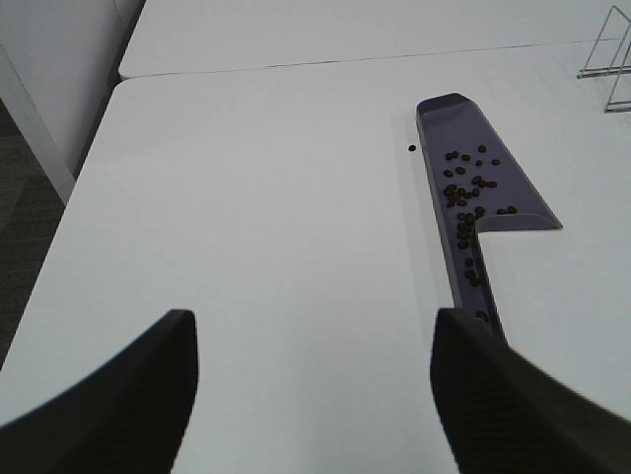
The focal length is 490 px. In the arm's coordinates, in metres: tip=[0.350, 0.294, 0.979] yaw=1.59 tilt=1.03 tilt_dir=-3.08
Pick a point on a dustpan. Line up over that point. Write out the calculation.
Dustpan: pixel (523, 202)
Spot straight below the gripper: below the picture
Offset right in the picture ≈ 0.200 m
Offset up in the picture ≈ 0.266 m
Picture right, in the arm's axes = (cos(yaw), sin(yaw)) = (cos(1.59), sin(1.59)) = (-0.019, 1.000)
Picture up, in the arm's axes = (-sin(yaw), cos(yaw)) = (-1.000, -0.019)
Move = offset right × picture right + offset up × picture up = 0.200 × (-0.019, 1.000) + 0.266 × (-1.000, -0.019) = (-0.270, 0.195) m
New position = tip + move = (0.350, 0.294) + (-0.270, 0.195) = (0.080, 0.489) m
Distance to move = √((-0.270)² + 0.195²) = 0.333 m
Lined up before moving (within 0.02 m)? 0.333 ≥ 0.02, so no
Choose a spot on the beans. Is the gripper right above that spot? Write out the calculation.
Beans: pixel (467, 193)
Spot straight below the gripper: below the picture
Offset right in the picture ≈ 0.147 m
Offset up in the picture ≈ 0.281 m
Picture right, in the arm's axes = (cos(yaw), sin(yaw)) = (cos(1.59), sin(1.59)) = (-0.019, 1.000)
Picture up, in the arm's axes = (-sin(yaw), cos(yaw)) = (-1.000, -0.019)
Move = offset right × picture right + offset up × picture up = 0.147 × (-0.019, 1.000) + 0.281 × (-1.000, -0.019) = (-0.284, 0.142) m
New position = tip + move = (0.350, 0.294) + (-0.284, 0.142) = (0.066, 0.436) m
Distance to move = √((-0.284)² + 0.142²) = 0.318 m
Lined up (within 0.02 m)? 0.318 ≥ 0.02, so no
